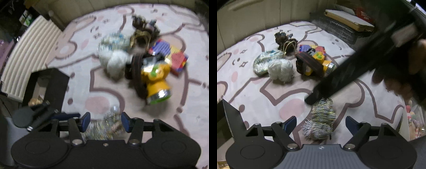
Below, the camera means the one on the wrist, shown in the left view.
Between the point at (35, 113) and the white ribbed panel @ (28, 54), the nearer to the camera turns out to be the point at (35, 113).
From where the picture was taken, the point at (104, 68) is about 25 centimetres away.
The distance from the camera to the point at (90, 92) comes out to 24 centimetres.
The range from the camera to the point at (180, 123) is 14 centimetres.
